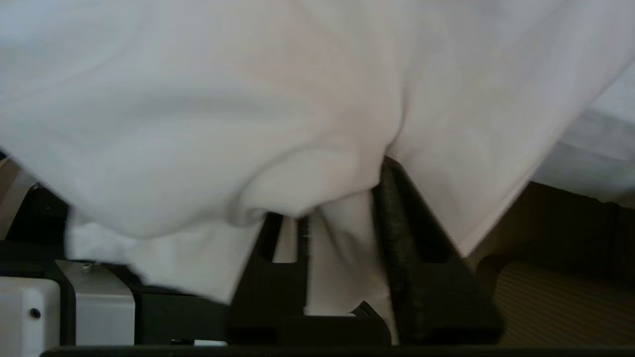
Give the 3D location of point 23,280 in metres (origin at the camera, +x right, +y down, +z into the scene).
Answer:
(-0.252, 0.089, 0.269)

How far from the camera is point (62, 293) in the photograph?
0.279 metres

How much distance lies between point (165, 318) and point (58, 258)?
0.138 metres

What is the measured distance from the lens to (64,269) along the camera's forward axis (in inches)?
11.75

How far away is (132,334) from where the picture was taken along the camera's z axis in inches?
10.72

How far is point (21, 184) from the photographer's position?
533mm

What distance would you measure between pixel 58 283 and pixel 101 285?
4.0cm

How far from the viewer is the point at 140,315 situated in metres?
0.275

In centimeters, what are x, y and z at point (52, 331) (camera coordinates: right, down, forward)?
(-23.0, 13.5, 27.3)

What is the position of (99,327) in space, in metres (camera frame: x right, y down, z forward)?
(-0.188, 0.131, 0.272)

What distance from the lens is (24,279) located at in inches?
10.65

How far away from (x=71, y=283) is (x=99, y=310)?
40 mm

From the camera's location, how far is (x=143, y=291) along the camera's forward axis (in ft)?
0.905

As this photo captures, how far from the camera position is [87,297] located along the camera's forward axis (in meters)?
0.271

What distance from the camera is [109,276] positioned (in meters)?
0.293

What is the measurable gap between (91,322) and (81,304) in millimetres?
18
